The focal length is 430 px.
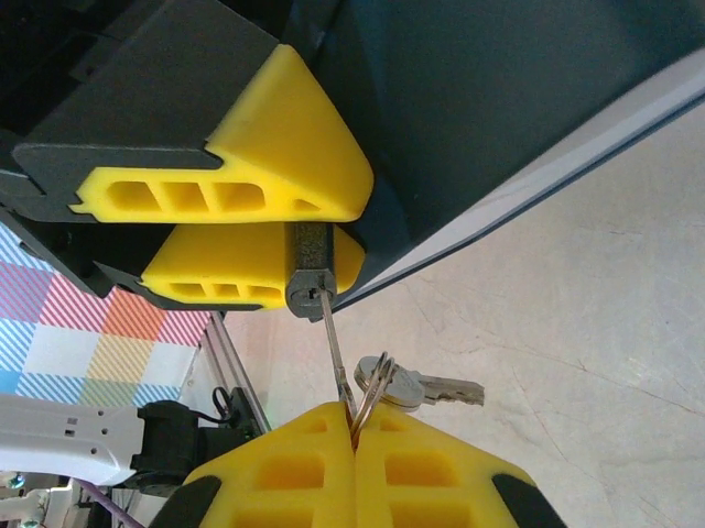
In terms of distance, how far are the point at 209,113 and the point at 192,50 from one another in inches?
0.73

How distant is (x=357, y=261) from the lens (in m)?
0.123

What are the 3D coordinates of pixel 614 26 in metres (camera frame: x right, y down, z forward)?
(0.039, -0.035, 0.063)

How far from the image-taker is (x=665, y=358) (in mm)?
212

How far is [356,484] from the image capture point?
0.061 m

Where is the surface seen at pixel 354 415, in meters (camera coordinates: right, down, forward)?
(0.001, 0.029, 0.084)

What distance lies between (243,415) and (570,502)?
0.414 meters

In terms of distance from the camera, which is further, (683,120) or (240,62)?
(683,120)

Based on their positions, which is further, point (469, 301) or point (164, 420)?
point (164, 420)

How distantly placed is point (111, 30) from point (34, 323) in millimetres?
706

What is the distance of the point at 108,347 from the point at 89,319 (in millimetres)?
60

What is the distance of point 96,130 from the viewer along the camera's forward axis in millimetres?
81

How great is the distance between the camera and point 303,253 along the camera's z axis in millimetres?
102

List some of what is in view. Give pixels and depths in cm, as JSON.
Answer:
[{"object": "tin", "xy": [496, 110], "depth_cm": 8.2}, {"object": "padlock", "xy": [310, 273], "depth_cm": 10.1}]

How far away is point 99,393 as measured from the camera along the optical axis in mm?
740

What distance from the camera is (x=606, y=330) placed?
0.779 feet

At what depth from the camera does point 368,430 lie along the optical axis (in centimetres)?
7.8

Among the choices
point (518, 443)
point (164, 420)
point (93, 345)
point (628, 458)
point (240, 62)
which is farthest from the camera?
point (93, 345)
